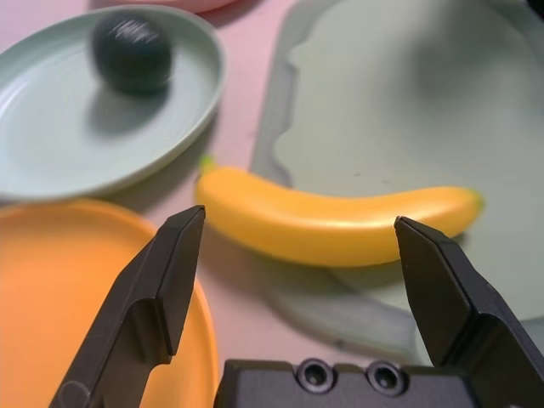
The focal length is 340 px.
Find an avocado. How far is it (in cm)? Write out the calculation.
Pixel: (131, 46)
Endpoints: (93, 52), (171, 52)
Size in pixels = 171 - 93 = 78 px
Actual size ≈ 5.3 cm
Distance = focal length * actual size / size in pixels = 340 * 5.3 / 78 = 23.1 cm
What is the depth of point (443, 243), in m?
0.097
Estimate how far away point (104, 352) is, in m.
0.065
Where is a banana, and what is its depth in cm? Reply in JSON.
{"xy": [287, 224], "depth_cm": 15.4}
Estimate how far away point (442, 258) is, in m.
0.092
